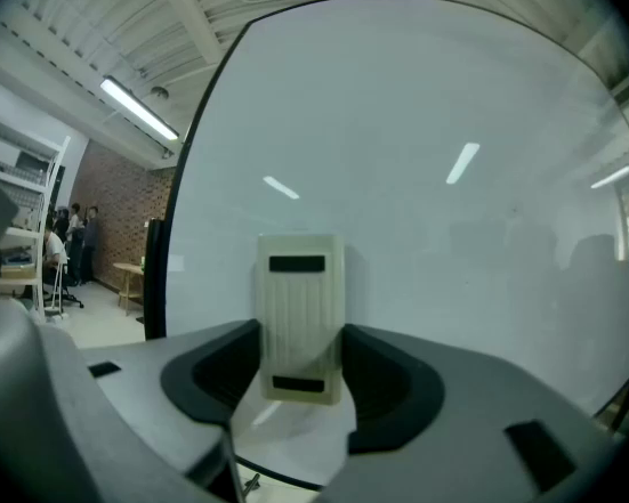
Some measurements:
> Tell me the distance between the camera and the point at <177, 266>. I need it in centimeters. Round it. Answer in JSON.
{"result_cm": 17}
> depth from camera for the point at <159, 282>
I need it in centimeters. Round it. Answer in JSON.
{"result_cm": 17}
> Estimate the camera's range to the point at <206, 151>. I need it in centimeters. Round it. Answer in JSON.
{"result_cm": 18}
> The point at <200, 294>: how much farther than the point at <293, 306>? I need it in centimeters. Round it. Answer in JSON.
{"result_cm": 7}
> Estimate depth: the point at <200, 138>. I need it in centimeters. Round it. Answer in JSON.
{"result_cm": 18}
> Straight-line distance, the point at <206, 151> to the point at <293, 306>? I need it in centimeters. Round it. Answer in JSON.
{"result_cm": 22}
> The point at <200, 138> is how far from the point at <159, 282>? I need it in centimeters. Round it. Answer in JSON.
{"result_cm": 20}
